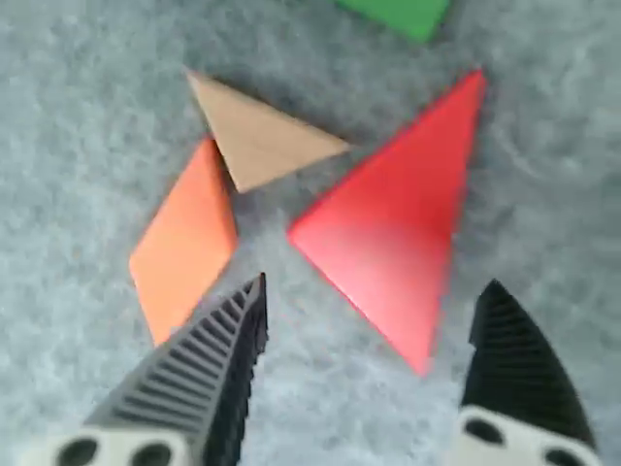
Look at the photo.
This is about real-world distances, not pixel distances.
- How much distance lies between the spot at pixel column 70, row 40 and the spot at pixel column 597, row 96, point to point? Answer in a sentence.
- Measured point to point, the spot at pixel column 70, row 40 and the spot at pixel column 597, row 96 are 14.5 centimetres apart.
- How much distance lies between the spot at pixel column 3, row 435 and the spot at pixel column 227, row 226, point to point? Answer in a sentence.
- Measured point to point, the spot at pixel column 3, row 435 and the spot at pixel column 227, row 226 are 14.1 centimetres apart.
- How much distance lies between the spot at pixel column 599, row 334 and the spot at pixel column 420, row 436, point to point? Answer in a sentence.
- Measured point to point, the spot at pixel column 599, row 334 and the spot at pixel column 420, row 436 are 7.3 centimetres apart.
- Identify the one closer to the camera: the spot at pixel column 3, row 435 or the spot at pixel column 597, row 96. Answer in a sentence.
- Out of the spot at pixel column 3, row 435 and the spot at pixel column 597, row 96, closest to the camera is the spot at pixel column 597, row 96.
- Is the spot at pixel column 227, row 226 less than 10 centimetres away from where the picture was taken?
- No
